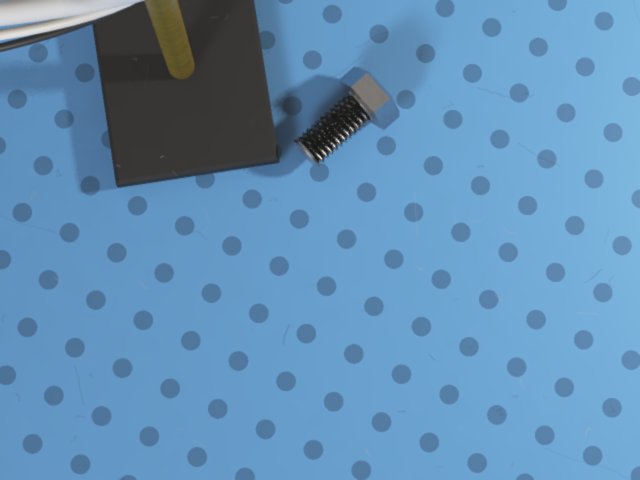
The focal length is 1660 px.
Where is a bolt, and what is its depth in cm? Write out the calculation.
Position in the image: (348, 115)
Opposite edges: (304, 155), (382, 86)
Size in pixels = sqrt((382 - 304)^2 + (155 - 86)^2) = 104 px
Real size: about 5.5 cm
Distance = focal length * real size / size in pixels = 1660 * 5.5 / 104 = 87.8 cm
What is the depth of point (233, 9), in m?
0.884
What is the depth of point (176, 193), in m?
0.889
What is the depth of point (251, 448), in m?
0.876
